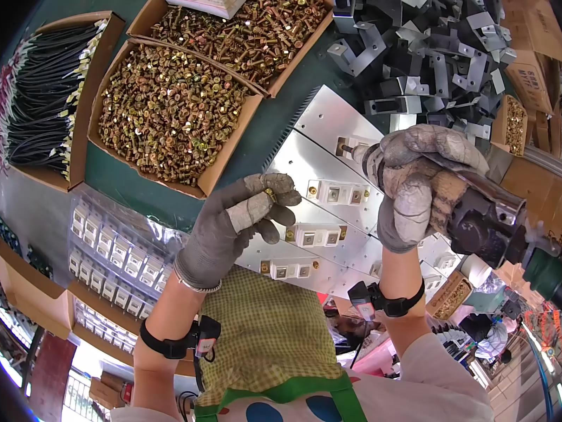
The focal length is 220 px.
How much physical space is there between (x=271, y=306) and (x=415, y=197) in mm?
429

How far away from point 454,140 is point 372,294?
0.26 meters

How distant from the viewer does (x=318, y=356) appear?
0.37 m

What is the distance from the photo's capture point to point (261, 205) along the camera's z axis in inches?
7.45

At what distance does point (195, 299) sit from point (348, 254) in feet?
0.80

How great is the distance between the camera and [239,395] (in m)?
0.17

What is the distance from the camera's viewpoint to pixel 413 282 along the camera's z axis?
23.3cm

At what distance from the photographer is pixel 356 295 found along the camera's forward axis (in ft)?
0.91

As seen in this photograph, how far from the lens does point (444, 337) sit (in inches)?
22.61

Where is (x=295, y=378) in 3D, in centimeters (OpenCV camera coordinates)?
(1.4, 19.3, 19.3)

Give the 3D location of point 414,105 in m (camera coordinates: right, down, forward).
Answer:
(0.178, -0.144, 0.225)

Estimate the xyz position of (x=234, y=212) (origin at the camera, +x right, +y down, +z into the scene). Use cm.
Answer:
(-4.0, 0.1, 18.3)

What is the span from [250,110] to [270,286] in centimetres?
42.2

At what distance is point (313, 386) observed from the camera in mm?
178

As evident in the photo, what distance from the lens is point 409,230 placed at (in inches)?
4.36

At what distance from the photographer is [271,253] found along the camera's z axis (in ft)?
1.06

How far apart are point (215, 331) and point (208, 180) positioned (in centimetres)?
20.3
